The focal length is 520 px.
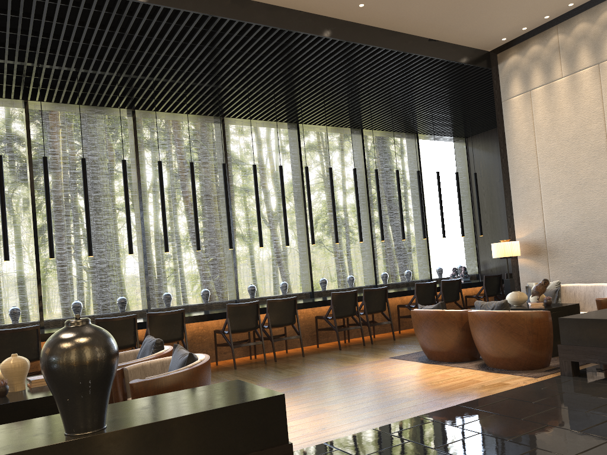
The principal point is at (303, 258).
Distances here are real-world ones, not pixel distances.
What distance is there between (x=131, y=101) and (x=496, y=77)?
5439mm

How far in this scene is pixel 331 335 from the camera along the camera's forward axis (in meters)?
8.39

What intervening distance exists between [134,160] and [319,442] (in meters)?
6.20

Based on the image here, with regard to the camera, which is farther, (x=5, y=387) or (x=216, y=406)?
(x=5, y=387)

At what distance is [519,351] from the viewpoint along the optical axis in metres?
4.96

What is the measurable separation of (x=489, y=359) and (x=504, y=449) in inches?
92.3

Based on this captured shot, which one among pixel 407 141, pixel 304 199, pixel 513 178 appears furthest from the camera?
pixel 407 141

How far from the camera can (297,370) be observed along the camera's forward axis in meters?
6.13

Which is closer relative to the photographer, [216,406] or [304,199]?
[216,406]

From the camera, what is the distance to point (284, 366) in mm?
6497

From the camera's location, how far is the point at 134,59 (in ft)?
22.9

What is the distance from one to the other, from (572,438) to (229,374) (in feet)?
13.2

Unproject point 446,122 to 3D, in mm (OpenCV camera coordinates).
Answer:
(2903, -2775, 10684)

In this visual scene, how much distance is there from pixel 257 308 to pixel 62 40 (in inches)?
154

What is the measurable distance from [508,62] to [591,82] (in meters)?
1.35

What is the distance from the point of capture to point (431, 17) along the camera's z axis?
658 centimetres

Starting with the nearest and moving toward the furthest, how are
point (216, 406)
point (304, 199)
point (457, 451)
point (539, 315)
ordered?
1. point (216, 406)
2. point (457, 451)
3. point (539, 315)
4. point (304, 199)

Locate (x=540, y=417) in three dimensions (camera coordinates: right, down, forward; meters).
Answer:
(1.59, 1.07, 3.51)

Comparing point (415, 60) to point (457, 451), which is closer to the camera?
point (457, 451)

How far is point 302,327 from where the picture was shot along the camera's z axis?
26.7ft

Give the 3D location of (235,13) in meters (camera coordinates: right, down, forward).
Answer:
(-0.74, -2.66, 5.69)

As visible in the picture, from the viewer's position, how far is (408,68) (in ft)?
24.9

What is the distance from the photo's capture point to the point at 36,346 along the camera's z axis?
18.4 ft
